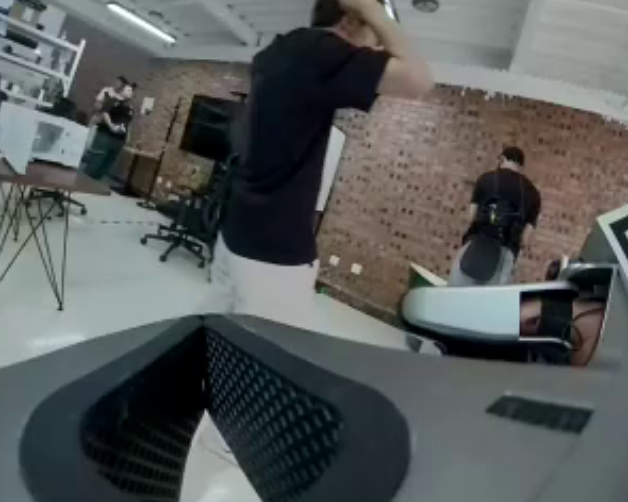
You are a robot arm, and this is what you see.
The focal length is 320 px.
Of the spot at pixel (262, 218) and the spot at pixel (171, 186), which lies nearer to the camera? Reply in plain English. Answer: In the comparison between the spot at pixel (262, 218) and the spot at pixel (171, 186), the closer to the camera is the spot at pixel (262, 218).
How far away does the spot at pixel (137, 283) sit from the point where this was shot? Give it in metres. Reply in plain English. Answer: The spot at pixel (137, 283) sits 2.14 m from the camera.
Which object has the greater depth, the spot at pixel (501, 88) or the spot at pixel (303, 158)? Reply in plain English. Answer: Measured from the camera, the farther of the spot at pixel (501, 88) and the spot at pixel (303, 158) is the spot at pixel (501, 88).
